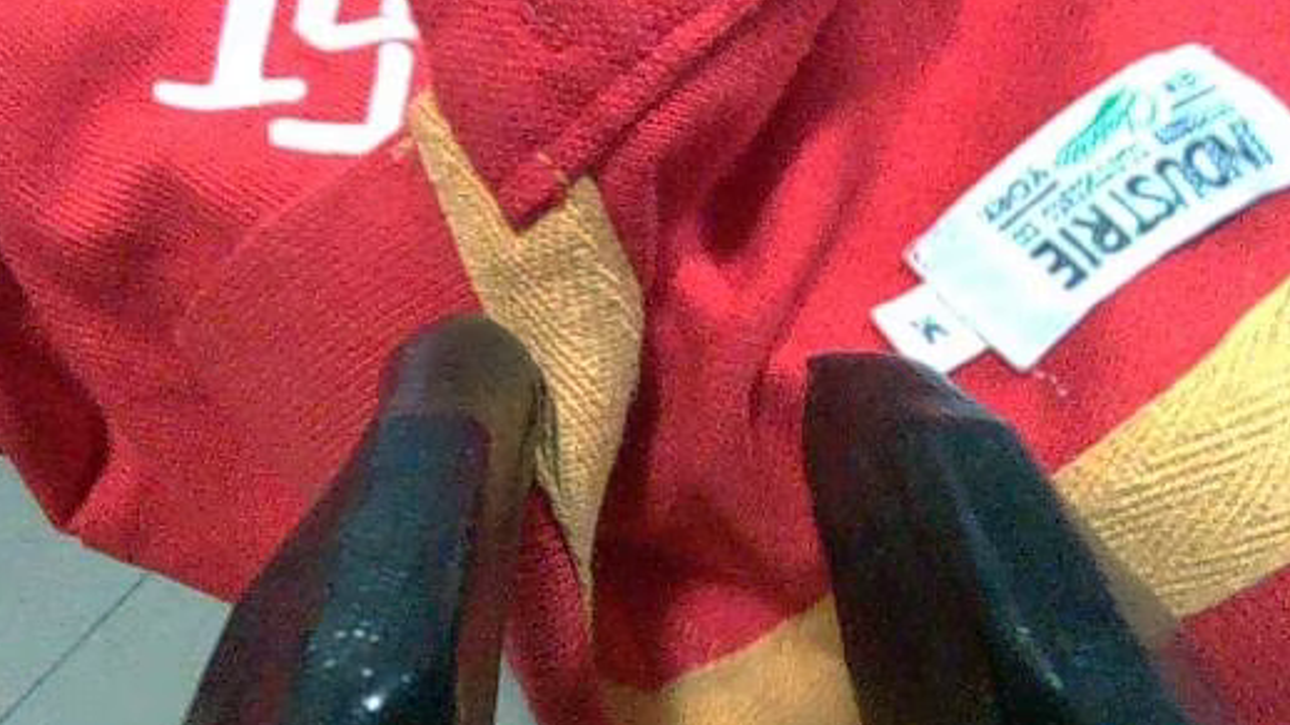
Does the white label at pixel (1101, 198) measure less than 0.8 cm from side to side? no
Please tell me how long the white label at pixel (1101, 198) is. 4.0 cm
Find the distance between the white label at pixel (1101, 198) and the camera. 10.6 cm
